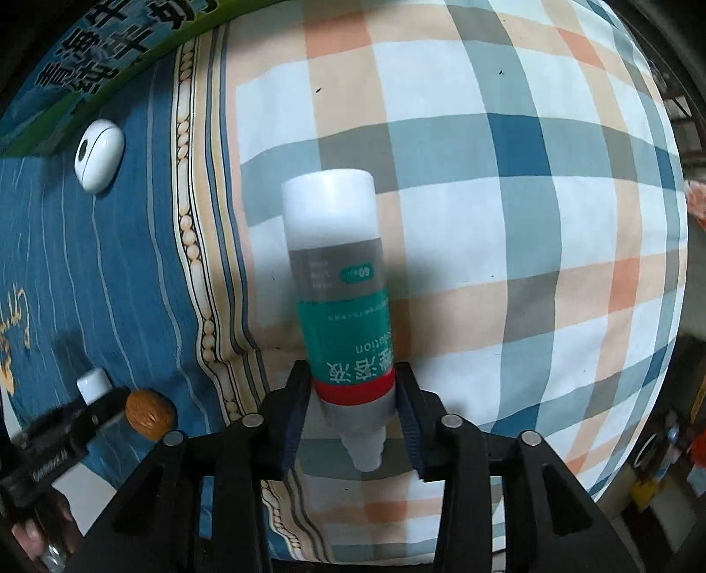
Prompt: Now find how far the labelled bottle at (340, 282) is from the plaid cloth at (530, 221).
Response: 3.2 inches

Prompt: How wide does the labelled bottle at (340, 282) measure?
Response: 1.2 inches

Prompt: What distance is the plaid cloth at (530, 221) from the camera at?
Response: 3.6 inches

